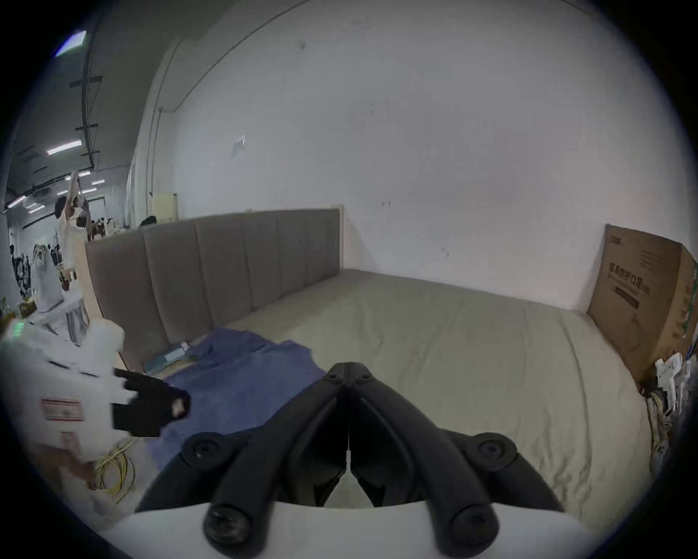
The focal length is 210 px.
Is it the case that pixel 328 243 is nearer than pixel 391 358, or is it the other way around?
pixel 391 358

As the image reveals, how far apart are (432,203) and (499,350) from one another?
0.745 m

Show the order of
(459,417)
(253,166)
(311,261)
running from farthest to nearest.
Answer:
1. (253,166)
2. (311,261)
3. (459,417)

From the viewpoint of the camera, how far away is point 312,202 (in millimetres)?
1270

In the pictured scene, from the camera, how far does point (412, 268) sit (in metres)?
1.080

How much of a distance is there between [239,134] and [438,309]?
2.081 m

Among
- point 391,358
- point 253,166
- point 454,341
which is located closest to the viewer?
point 391,358

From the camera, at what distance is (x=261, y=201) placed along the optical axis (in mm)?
1491

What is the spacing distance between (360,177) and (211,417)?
1198 mm

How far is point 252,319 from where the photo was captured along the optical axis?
25.50 inches

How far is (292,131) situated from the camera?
1178 mm

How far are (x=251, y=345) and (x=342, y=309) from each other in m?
0.338

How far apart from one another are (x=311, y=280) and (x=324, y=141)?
87.0cm

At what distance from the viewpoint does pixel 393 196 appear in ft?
3.332

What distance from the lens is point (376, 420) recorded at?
6.6cm

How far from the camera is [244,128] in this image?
53.85 inches

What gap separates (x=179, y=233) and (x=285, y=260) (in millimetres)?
442

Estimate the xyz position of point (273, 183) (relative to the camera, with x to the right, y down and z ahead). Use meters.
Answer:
(-0.569, -0.722, 1.384)

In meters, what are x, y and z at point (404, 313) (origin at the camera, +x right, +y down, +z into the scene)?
(0.193, 0.116, 0.701)

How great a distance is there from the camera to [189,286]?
18.92 inches

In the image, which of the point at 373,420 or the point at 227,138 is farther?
the point at 227,138

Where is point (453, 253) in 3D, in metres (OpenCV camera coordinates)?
(0.526, -0.131, 0.949)

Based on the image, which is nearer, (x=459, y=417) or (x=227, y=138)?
(x=459, y=417)
